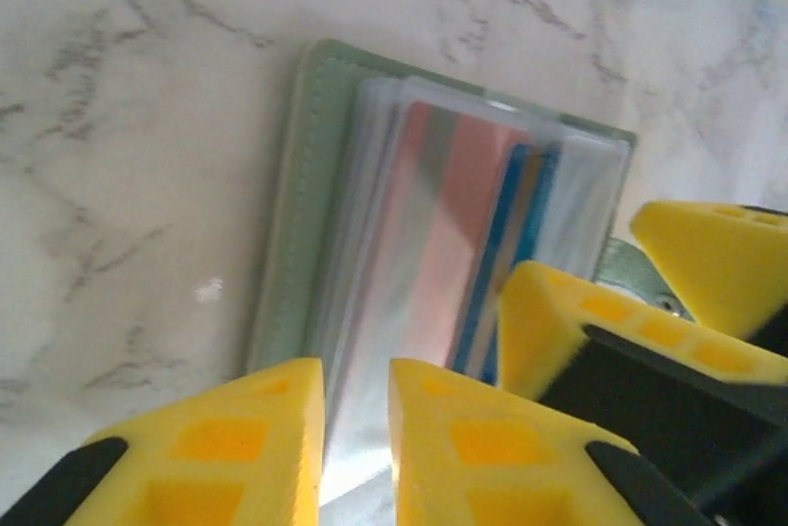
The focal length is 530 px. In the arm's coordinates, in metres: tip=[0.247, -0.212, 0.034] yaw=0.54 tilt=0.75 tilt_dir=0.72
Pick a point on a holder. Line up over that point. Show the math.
Holder: at (283, 209)
Spot straight below the gripper: (273, 324)
Gap right in the image ≈ 0.003 m
Gap up in the image ≈ 0.025 m
Image right, in the arm's axes = (cos(yaw), sin(yaw)) = (cos(0.54), sin(0.54)) = (0.858, 0.514)
Image up, in the arm's axes = (-sin(yaw), cos(yaw)) = (-0.514, 0.858)
Move = gap right · image right + gap up · image up = 0.003 · (0.858, 0.514) + 0.025 · (-0.514, 0.858) = (-0.010, 0.023) m
Target = tip + move = (0.247, -0.212) + (-0.010, 0.023) = (0.237, -0.189) m
Length of the move = √((-0.010)² + 0.023²) = 0.025 m
Lined up before the move (within 0.02 m)? 0.025 ≥ 0.02, so no
